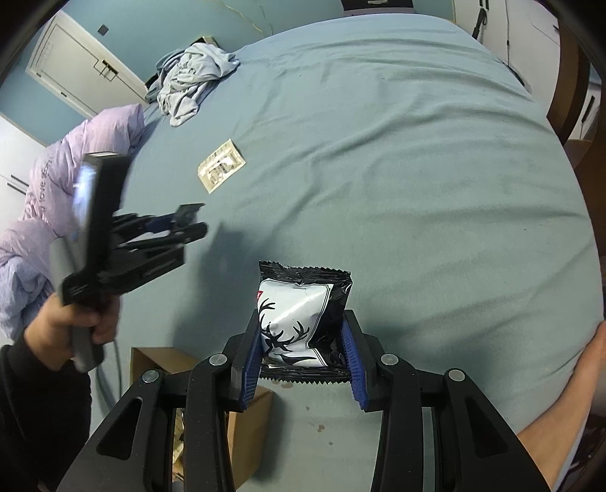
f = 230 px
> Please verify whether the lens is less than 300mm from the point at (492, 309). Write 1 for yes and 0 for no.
1
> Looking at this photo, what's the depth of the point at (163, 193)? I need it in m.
around 0.405m
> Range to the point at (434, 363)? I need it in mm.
around 182mm
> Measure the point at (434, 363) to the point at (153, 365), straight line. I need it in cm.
around 34.0cm
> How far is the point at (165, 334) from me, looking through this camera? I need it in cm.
around 30.6cm
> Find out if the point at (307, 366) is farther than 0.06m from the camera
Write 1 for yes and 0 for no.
1
